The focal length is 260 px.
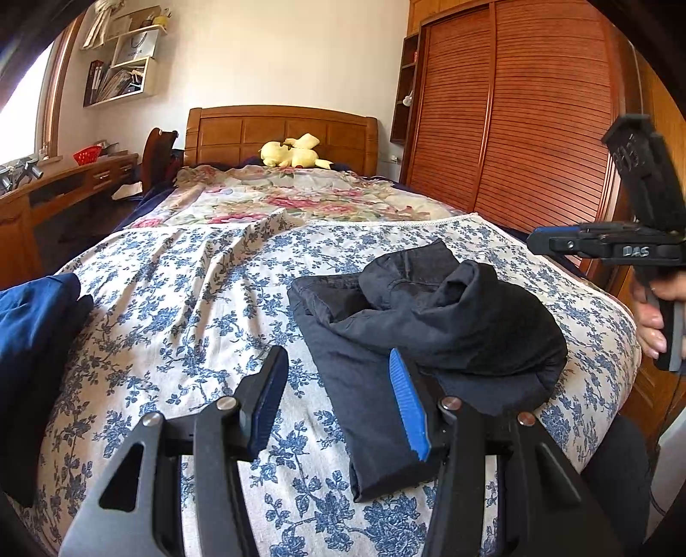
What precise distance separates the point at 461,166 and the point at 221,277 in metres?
1.35

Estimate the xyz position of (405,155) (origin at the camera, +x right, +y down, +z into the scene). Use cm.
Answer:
(46.3, -92.7, 168.6)

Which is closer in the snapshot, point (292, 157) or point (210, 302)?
point (210, 302)

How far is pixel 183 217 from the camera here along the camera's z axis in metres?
0.75

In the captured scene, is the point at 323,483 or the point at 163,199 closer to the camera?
the point at 323,483

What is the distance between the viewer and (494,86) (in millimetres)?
867

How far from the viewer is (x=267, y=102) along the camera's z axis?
5.117 feet

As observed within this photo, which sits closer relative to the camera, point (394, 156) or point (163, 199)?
point (163, 199)

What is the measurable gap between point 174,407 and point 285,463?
12.5 centimetres

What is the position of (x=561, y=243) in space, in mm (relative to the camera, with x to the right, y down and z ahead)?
(161, -30, 140)

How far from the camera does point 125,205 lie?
3.288 feet

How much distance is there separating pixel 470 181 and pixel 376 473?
4.610 feet

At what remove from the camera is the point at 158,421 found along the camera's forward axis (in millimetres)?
60

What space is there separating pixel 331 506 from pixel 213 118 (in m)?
2.07

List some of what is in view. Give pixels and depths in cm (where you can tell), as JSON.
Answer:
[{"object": "bed", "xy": [180, 309], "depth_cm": 33.7}, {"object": "dark trousers", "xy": [420, 326]}]

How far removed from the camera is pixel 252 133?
1.57 metres

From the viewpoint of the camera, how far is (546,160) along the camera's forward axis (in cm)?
73.5

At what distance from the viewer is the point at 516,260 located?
67.6 cm
